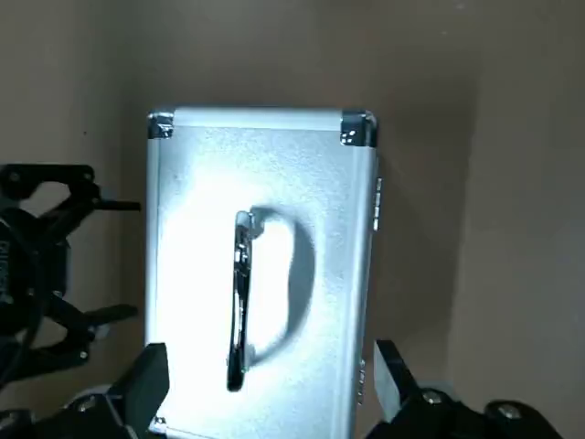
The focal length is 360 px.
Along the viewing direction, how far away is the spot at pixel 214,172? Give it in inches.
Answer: approximately 9.2in
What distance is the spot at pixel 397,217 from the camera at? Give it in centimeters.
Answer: approximately 36.3cm
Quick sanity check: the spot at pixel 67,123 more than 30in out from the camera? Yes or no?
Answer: no
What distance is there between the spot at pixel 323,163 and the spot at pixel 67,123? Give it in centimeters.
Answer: approximately 37.7cm
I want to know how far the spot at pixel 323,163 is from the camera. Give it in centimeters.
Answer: approximately 22.0cm
